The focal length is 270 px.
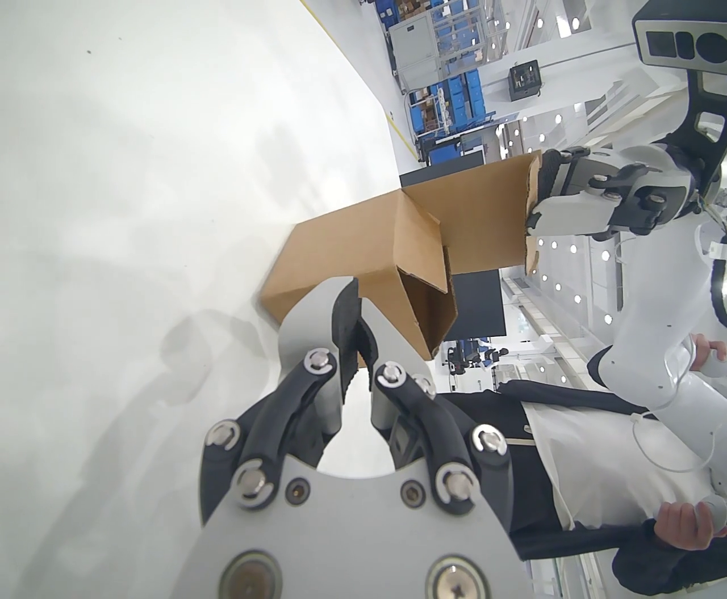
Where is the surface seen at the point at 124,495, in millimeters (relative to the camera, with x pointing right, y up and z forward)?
(-76, -63, 82)

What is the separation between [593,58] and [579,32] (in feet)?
2.04

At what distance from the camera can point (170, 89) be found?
4.78 inches

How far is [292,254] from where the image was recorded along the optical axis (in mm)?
170

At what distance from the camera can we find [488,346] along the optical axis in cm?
668.2

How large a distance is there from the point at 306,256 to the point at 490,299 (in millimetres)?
1104

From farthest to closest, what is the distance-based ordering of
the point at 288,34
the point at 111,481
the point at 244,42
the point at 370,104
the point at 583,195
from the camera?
the point at 370,104 → the point at 288,34 → the point at 244,42 → the point at 583,195 → the point at 111,481

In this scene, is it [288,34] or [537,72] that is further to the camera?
[537,72]

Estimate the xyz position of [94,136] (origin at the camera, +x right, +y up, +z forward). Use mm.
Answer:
(-95, 61, 90)

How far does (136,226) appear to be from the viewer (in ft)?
0.33

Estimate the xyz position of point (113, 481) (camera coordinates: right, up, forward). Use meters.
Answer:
(-0.078, -0.058, 0.081)

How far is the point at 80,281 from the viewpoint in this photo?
8.2cm

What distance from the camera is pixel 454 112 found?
6.23 metres

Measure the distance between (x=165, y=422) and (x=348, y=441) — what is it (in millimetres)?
159

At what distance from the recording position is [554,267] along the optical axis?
6.14 metres

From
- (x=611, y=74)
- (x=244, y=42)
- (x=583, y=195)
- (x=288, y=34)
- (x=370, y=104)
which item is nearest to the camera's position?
(x=583, y=195)

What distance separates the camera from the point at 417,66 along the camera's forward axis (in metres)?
4.95

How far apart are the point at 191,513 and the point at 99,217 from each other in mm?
116

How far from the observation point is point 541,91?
5.93 m

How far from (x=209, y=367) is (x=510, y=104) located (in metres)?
8.69

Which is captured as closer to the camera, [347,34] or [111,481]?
[111,481]

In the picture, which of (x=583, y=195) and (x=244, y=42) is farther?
(x=244, y=42)

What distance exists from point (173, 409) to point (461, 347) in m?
6.82
